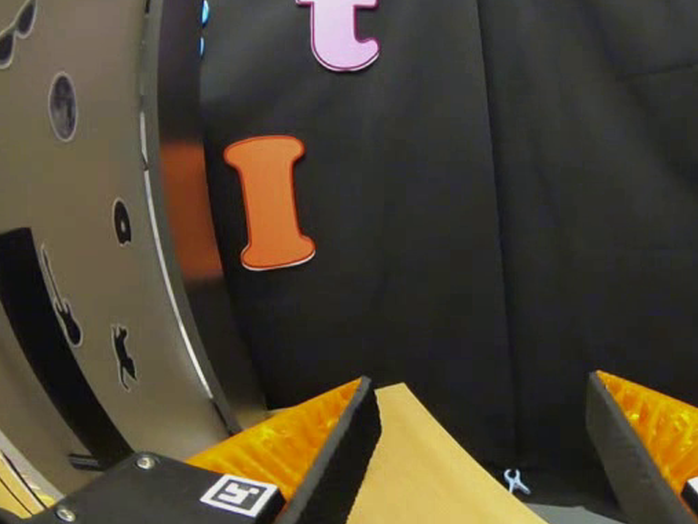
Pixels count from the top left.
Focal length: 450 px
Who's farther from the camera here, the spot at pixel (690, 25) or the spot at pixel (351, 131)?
the spot at pixel (351, 131)
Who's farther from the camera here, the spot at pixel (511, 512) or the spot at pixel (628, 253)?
the spot at pixel (628, 253)
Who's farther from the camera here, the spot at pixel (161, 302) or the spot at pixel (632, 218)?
the spot at pixel (632, 218)
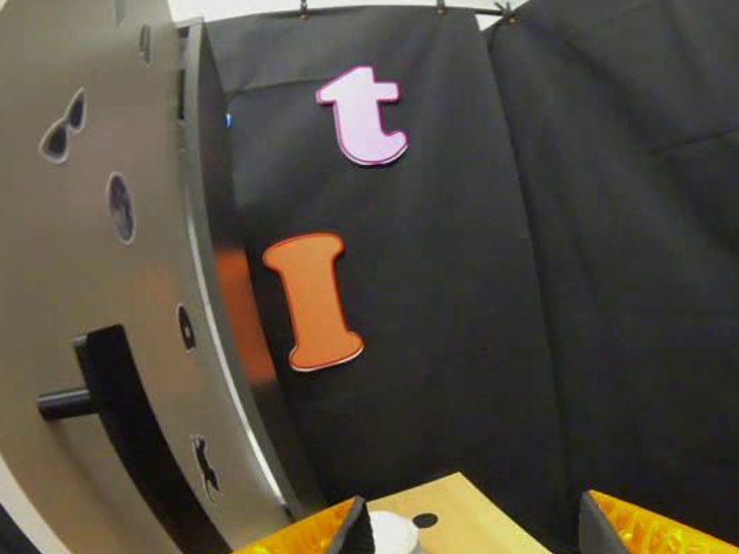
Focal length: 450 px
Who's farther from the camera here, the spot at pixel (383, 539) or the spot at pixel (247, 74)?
the spot at pixel (247, 74)
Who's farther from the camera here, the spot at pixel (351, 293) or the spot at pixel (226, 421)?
the spot at pixel (351, 293)
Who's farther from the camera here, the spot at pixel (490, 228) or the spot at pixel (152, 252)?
the spot at pixel (490, 228)
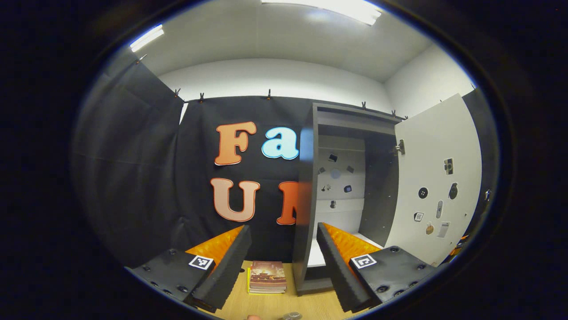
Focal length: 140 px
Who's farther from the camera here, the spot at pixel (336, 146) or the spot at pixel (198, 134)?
the spot at pixel (198, 134)
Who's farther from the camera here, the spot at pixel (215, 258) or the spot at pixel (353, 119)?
the spot at pixel (353, 119)
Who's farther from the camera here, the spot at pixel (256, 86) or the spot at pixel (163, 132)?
the spot at pixel (256, 86)
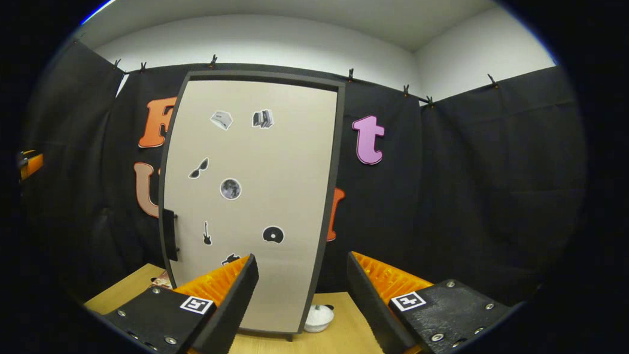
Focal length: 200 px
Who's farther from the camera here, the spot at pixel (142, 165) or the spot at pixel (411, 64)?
the spot at pixel (411, 64)
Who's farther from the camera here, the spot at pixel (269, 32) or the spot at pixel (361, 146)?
the spot at pixel (269, 32)
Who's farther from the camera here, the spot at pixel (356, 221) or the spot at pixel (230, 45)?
the spot at pixel (230, 45)
